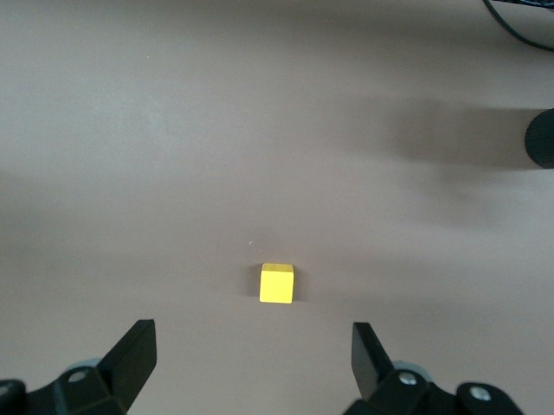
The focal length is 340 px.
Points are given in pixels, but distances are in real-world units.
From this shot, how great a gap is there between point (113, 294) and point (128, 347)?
1.656 feet

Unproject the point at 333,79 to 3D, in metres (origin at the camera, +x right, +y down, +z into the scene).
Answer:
(0.087, -0.205, 0.532)

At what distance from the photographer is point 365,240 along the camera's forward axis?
55.2 centimetres

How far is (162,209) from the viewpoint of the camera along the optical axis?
21.76 inches

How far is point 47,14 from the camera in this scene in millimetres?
529

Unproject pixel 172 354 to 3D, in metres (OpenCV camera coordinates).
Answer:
(-0.183, 0.250, 0.573)

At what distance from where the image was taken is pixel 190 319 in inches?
22.35

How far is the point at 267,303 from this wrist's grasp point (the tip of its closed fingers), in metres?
0.412

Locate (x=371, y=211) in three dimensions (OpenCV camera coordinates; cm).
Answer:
(15.1, 0.4, 54.8)

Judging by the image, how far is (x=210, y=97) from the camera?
53.6 cm

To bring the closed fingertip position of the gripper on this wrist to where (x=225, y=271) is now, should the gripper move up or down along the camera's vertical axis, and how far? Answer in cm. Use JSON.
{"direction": "down", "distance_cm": 4.4}

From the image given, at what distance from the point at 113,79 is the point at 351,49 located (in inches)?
15.08

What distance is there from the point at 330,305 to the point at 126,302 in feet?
1.132

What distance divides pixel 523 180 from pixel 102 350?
2.501 ft

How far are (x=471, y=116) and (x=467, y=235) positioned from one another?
7.63 inches

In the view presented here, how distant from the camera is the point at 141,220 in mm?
555

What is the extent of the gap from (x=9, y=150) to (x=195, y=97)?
1.056ft

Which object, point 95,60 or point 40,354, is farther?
point 40,354

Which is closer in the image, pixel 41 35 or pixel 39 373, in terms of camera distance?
pixel 41 35

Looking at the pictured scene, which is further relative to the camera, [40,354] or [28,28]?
[40,354]

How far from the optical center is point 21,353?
0.577 meters

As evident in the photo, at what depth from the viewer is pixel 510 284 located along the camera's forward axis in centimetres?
55.5

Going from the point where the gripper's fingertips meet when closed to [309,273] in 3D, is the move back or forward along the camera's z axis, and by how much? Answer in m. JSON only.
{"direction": "forward", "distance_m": 0.395}

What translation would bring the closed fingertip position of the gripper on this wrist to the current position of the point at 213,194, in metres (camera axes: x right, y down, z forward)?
(-0.097, -0.084, 0.386)

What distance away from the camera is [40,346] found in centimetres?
57.5
